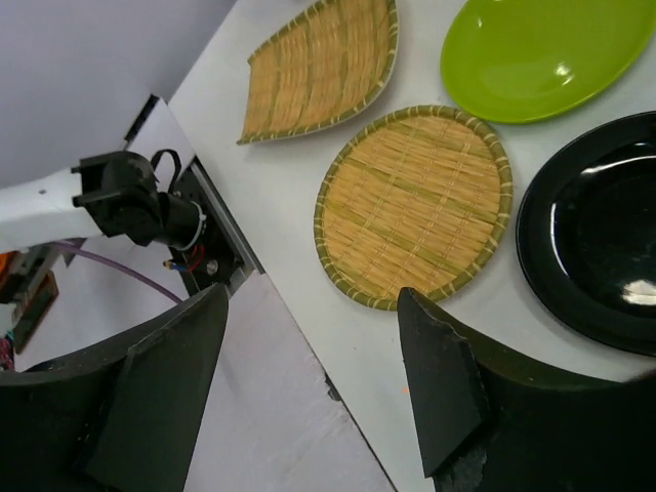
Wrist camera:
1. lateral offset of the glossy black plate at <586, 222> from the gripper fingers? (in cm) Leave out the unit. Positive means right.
17.5
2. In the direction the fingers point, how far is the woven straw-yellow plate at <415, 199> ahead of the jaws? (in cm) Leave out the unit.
16.6
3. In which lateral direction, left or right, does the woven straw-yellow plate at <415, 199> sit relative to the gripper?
right
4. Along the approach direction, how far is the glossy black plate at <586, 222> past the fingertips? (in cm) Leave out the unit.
9.9
